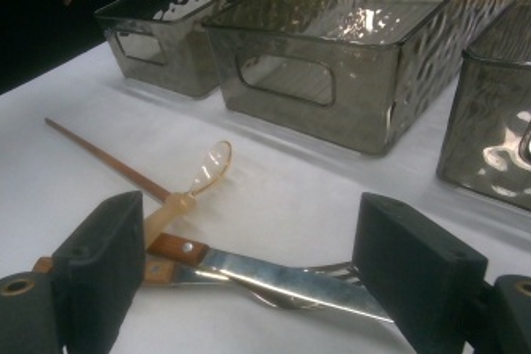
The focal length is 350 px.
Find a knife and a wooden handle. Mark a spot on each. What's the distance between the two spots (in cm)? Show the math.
Knife: pixel (303, 284), depth ≈ 16.6 cm
Wooden handle: pixel (173, 248), depth ≈ 19.7 cm
Gap across the image ≈ 6.8 cm
Depth gap = 19.7 - 16.6 = 3.1 cm
Straight-line distance = √(gap across the image² + depth gap²) = √(6.8² + 3.1²) = 7.5 cm
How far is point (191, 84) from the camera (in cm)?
33.2
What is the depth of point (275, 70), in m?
0.253
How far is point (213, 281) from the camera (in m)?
0.181
